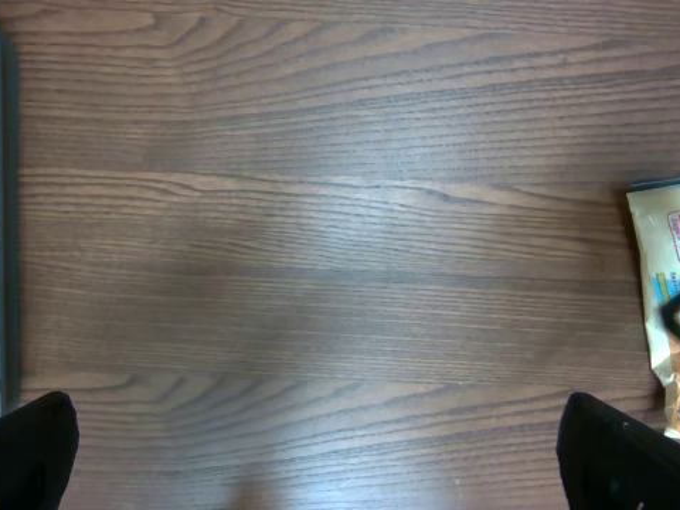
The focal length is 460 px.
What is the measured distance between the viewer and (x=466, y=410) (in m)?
0.382

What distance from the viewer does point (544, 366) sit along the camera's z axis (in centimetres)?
38.6

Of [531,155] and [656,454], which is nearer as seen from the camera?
[656,454]

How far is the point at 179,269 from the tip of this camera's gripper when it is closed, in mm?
287

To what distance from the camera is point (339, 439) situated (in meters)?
0.373

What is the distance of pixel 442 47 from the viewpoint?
14.41 inches

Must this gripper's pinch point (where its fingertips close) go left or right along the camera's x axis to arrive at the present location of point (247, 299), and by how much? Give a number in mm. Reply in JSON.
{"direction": "left", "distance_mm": 66}

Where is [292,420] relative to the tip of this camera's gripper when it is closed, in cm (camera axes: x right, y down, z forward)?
(-3.1, 9.9, 27.4)

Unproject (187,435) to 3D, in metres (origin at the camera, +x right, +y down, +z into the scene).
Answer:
(-0.123, 0.145, 0.361)

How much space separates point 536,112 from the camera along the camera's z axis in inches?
14.77

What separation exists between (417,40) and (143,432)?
0.380 m

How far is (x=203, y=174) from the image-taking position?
1.158 ft

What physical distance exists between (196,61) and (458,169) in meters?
0.221

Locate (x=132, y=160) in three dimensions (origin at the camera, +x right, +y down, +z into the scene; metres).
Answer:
(-0.162, -0.073, 0.347)

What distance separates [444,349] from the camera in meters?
0.377

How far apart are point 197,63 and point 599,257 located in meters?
0.355

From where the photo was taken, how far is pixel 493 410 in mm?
384

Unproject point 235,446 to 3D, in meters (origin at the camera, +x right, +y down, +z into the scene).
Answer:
(-0.084, 0.155, 0.366)

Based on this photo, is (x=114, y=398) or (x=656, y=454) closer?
(x=656, y=454)

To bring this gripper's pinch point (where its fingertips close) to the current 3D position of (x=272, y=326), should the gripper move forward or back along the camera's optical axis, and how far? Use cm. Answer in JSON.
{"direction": "forward", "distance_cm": 26.9}

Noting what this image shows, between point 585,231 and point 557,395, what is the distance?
0.136 metres

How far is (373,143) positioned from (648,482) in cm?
31.9

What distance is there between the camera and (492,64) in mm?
370

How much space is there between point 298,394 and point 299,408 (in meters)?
0.012
